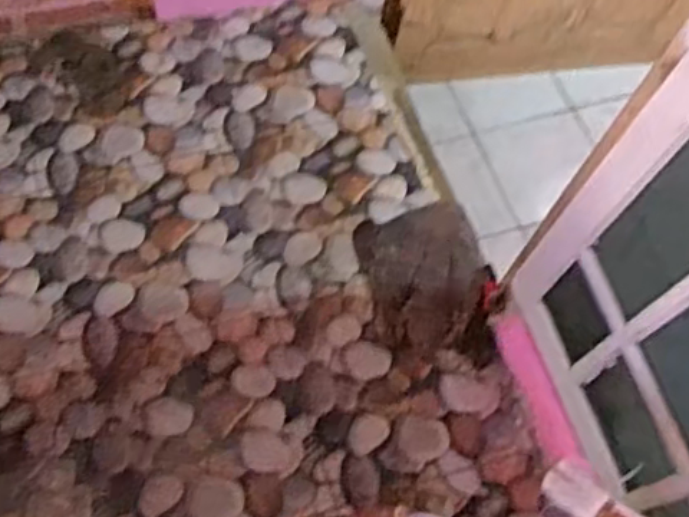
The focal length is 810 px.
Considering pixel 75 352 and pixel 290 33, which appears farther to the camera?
pixel 290 33

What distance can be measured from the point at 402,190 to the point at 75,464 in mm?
898

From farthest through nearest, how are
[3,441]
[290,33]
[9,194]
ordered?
[290,33] → [9,194] → [3,441]

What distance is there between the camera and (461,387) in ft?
5.396

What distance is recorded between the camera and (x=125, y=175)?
177.4 cm

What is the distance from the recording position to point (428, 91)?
2.338m

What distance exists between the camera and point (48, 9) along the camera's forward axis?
6.035 feet

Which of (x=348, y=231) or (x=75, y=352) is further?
(x=348, y=231)

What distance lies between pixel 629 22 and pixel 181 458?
1674 millimetres

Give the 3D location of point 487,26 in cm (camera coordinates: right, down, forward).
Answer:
(37.3, -62.3, 220.1)

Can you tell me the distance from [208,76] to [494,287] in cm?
82.8

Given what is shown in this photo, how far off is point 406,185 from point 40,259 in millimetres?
819

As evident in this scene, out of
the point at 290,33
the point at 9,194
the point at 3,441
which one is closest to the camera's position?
the point at 3,441

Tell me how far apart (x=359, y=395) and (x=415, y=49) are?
40.77 inches

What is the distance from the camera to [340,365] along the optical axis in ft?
5.355

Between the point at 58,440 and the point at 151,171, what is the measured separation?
2.033 feet

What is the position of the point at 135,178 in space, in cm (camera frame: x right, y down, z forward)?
(-47.5, -18.0, 177.3)

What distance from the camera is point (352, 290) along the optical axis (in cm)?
170.1

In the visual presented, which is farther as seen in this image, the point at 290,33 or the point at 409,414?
the point at 290,33

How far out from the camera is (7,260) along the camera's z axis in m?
1.661

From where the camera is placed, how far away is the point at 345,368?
1630mm

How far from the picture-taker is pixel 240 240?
5.642 feet

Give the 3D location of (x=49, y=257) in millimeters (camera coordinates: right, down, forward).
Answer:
(-638, -1, 1677)
